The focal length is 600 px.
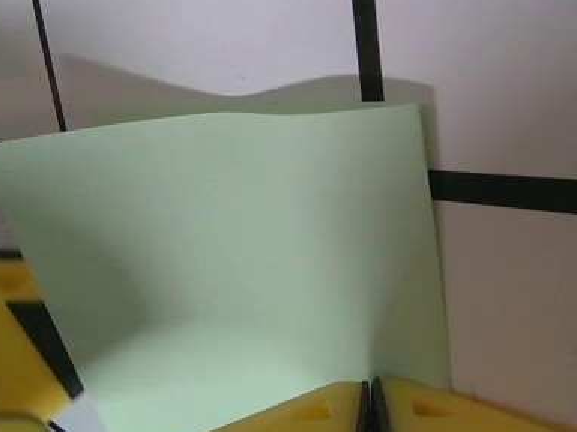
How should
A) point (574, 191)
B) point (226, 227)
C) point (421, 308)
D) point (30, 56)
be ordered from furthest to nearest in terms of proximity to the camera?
point (30, 56)
point (226, 227)
point (421, 308)
point (574, 191)

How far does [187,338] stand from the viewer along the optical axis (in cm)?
12.7

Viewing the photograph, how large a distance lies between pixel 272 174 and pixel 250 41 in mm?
22

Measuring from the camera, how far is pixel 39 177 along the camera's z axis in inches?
4.97

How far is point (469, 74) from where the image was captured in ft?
0.224

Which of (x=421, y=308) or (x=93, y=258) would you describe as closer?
(x=421, y=308)

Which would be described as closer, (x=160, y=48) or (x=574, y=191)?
(x=574, y=191)

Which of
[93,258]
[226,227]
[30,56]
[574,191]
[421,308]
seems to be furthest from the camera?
[30,56]

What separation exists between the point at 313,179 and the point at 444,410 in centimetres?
3.8

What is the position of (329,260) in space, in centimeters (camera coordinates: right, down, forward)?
(0.7, 0.7, 9.3)

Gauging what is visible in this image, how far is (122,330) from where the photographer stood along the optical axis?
0.448ft

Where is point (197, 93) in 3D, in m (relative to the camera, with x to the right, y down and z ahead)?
(-0.016, -0.022, 0.109)

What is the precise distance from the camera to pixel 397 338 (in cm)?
8.9

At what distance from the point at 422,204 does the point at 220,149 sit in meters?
0.038

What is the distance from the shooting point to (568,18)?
58mm

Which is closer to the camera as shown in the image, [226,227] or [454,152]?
[454,152]

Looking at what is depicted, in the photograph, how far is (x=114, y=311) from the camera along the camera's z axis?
0.135 m

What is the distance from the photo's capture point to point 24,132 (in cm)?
17.2

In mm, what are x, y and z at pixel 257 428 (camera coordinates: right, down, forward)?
(-4, 26, 76)

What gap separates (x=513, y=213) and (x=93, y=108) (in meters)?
0.103

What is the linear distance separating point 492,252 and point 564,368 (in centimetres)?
1.6

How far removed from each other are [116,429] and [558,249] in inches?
4.86

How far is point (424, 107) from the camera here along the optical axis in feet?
0.244
